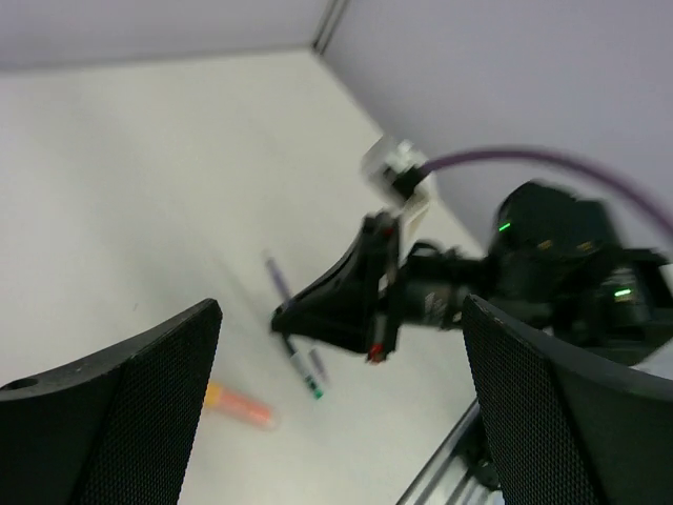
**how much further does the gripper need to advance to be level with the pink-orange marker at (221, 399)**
7.3 centimeters.

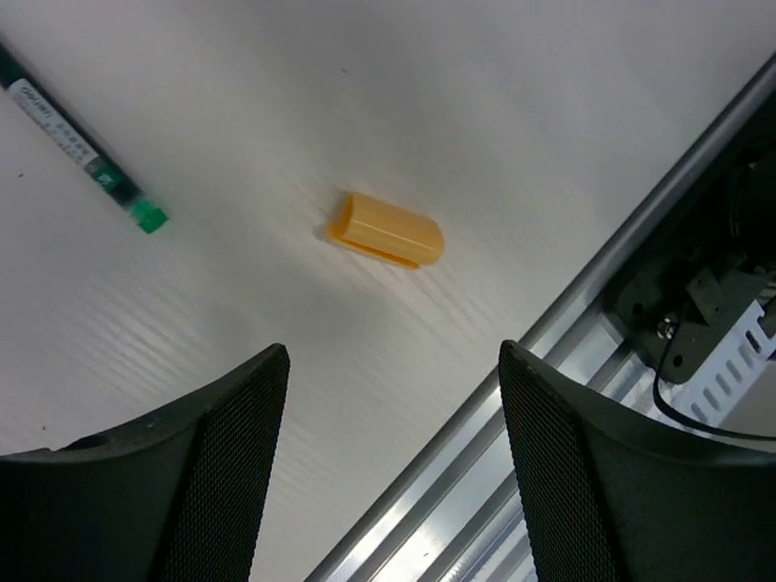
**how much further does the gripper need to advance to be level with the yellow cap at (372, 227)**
5.1 centimeters.

